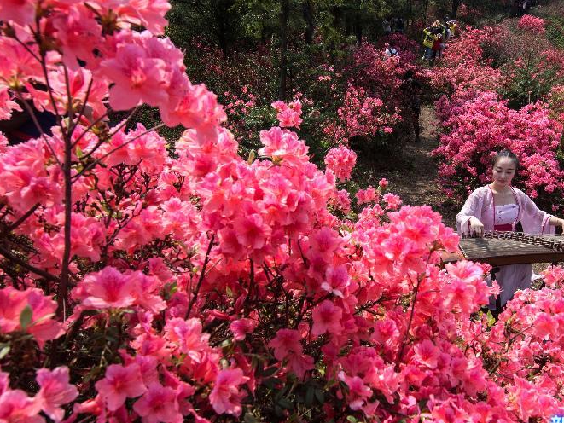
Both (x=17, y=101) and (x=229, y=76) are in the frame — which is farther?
(x=229, y=76)

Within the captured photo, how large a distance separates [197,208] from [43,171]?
602 mm

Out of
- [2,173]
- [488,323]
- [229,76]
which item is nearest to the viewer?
[2,173]

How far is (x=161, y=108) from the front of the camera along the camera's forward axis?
2.43 ft

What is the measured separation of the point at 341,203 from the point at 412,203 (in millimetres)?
4775

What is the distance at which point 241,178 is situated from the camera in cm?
95

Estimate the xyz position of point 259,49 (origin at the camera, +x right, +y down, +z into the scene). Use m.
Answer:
(-0.50, -3.79, 9.79)

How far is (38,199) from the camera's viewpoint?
2.82 ft

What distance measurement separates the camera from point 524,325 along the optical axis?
57.0 inches

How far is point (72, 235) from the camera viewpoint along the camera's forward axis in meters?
0.97

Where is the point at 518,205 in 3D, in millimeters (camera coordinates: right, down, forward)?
(1912, -51, 3227)

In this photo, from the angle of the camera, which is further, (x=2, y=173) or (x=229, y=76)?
(x=229, y=76)

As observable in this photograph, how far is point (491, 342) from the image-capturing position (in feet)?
4.67

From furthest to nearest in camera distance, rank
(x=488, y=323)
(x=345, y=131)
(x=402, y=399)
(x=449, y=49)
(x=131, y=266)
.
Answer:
(x=449, y=49) → (x=345, y=131) → (x=488, y=323) → (x=131, y=266) → (x=402, y=399)

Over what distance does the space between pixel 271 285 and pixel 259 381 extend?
0.29m

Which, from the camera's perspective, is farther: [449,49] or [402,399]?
[449,49]

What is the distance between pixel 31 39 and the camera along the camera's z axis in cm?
71

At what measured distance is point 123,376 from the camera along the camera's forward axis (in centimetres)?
74

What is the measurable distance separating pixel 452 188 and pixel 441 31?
777 cm

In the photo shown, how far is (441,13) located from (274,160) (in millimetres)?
22579

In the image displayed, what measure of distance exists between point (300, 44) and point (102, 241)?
7870 millimetres

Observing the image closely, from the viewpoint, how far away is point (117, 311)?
81cm

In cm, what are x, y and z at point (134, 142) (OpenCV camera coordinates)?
(-37, -17, 108)
